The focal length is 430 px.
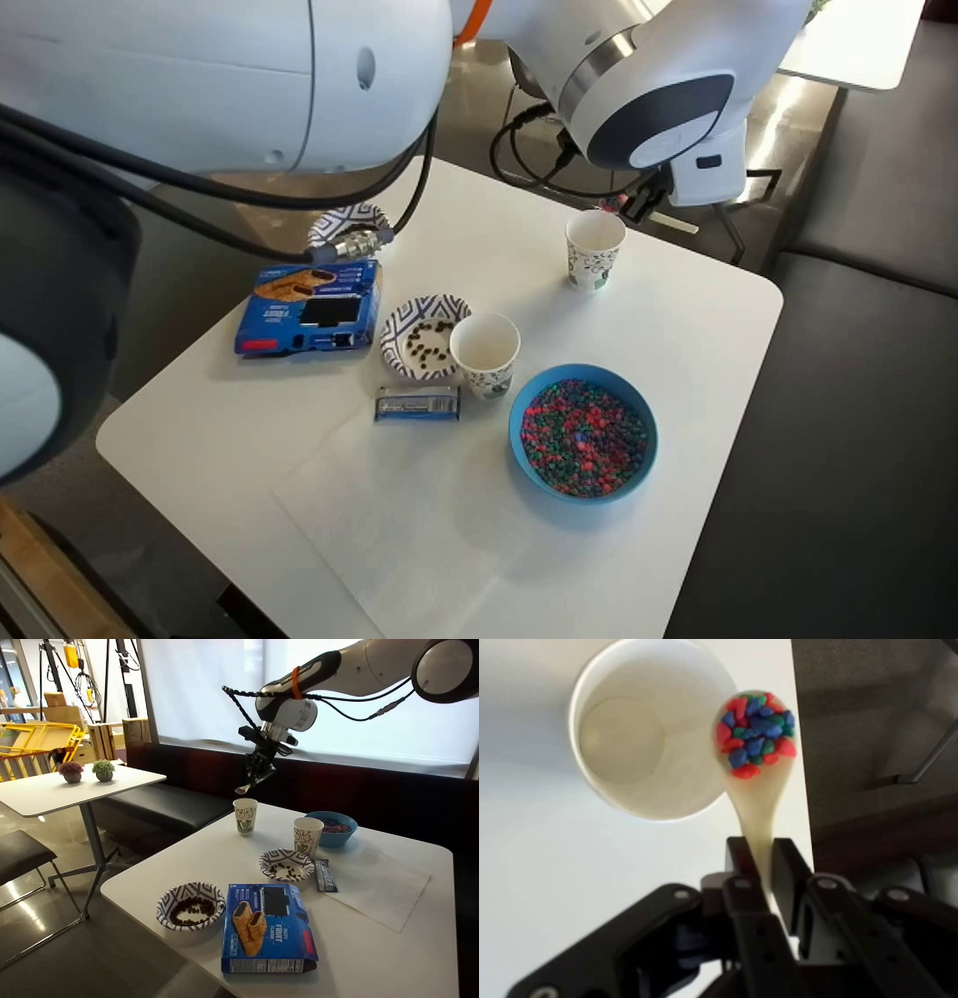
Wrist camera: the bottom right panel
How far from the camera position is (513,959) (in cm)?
29.4

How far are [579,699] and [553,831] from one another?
13.1 cm

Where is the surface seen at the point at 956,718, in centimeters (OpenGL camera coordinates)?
(71.7, 30.2, -136.7)

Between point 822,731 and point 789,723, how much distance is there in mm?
1072

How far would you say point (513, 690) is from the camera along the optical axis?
0.896ft

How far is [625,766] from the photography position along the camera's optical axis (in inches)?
11.82

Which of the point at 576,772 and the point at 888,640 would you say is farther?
the point at 888,640

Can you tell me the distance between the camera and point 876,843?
4.295 ft

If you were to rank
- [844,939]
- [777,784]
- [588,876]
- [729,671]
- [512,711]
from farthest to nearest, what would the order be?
[729,671] > [588,876] > [512,711] > [777,784] > [844,939]

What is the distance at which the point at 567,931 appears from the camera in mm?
308

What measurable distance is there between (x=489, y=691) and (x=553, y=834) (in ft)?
0.339

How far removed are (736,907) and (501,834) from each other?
22.5cm

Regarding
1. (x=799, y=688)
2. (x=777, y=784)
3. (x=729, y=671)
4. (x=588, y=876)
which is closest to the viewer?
(x=777, y=784)

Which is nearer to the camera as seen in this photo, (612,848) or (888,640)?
(612,848)

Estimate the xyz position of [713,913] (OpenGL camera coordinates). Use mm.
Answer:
(-2, -27, -122)

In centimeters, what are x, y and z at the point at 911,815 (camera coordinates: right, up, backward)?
(57.9, 0.8, -135.1)

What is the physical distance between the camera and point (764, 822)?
16.7 cm

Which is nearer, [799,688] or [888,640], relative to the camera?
[799,688]

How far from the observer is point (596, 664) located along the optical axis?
186 millimetres

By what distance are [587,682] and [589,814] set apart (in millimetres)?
132

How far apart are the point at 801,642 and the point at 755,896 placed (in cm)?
114.2

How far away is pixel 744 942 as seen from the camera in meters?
0.095

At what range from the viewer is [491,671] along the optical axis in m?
0.267
